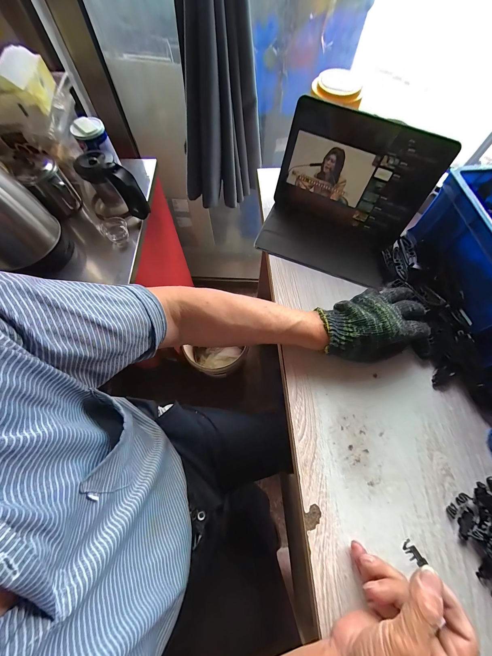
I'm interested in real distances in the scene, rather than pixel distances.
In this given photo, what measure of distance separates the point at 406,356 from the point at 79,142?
2.342 ft

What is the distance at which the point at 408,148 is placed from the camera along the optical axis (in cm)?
36.8

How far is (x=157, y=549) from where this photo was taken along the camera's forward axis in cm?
27.6

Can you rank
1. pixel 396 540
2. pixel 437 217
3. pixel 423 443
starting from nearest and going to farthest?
pixel 396 540
pixel 423 443
pixel 437 217

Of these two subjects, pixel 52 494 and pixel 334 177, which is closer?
pixel 52 494

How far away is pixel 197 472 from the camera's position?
431mm

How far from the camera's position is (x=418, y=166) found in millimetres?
376

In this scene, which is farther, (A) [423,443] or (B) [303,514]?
(A) [423,443]

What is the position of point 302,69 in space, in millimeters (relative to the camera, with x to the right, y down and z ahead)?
(181, -828, 762)

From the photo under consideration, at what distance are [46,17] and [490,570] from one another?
1.033m

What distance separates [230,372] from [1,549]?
99.8 cm

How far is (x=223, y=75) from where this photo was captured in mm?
483

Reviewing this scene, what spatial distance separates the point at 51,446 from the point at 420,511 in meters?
0.413

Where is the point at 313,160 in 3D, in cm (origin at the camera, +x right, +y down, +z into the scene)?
(12.2, -30.3, 43.1)

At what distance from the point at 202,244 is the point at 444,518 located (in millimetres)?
1307

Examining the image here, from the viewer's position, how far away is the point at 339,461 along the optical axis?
31.9 cm

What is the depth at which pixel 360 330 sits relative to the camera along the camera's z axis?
0.332m

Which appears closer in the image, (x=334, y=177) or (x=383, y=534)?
(x=383, y=534)

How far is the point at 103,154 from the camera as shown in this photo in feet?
1.496

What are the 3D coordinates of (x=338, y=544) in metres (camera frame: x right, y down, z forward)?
(0.111, 0.259, 0.285)

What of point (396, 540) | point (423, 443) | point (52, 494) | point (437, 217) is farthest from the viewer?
point (437, 217)

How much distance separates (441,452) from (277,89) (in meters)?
1.087

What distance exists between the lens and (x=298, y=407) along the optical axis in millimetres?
348
